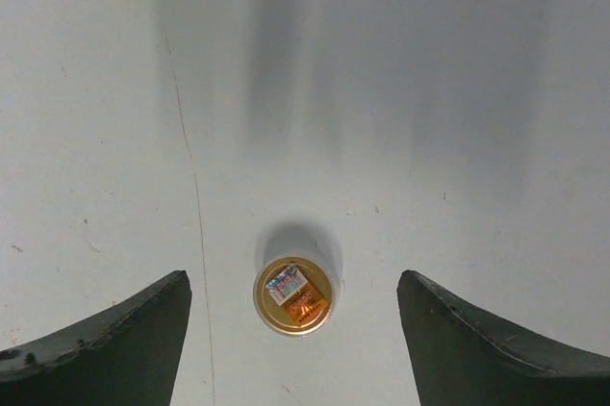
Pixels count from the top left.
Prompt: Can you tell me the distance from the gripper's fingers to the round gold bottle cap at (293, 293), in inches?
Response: 1.7

